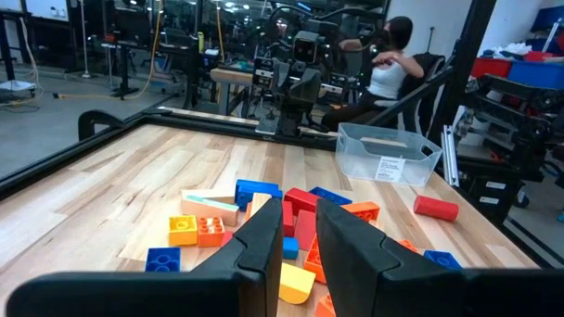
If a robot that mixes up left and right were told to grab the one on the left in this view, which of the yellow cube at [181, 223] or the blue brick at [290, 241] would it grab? the blue brick
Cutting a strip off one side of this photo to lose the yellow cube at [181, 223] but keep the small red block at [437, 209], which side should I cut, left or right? left
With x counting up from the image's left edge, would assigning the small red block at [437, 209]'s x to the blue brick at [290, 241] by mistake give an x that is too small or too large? too large
